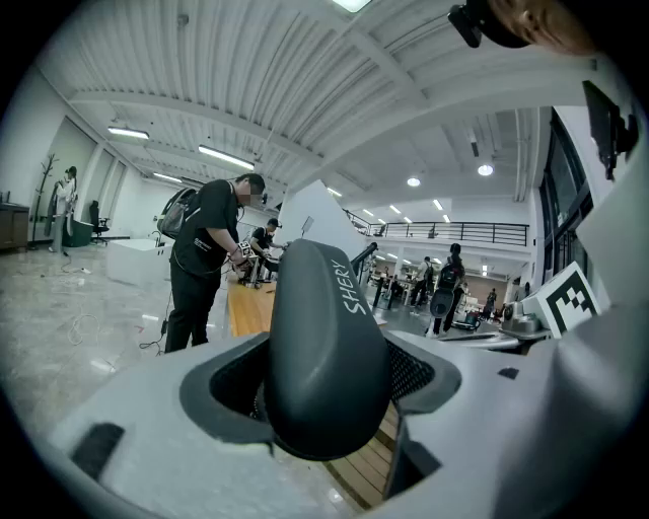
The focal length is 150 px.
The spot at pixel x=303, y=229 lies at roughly 395.2 centimetres from the camera.
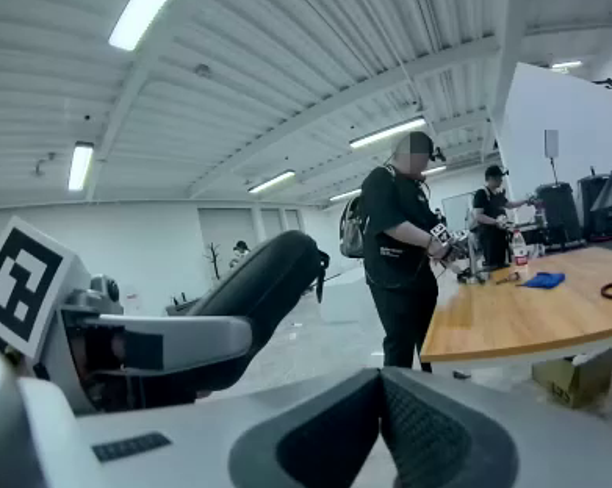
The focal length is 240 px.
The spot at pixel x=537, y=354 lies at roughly 35.1 centimetres from the camera.
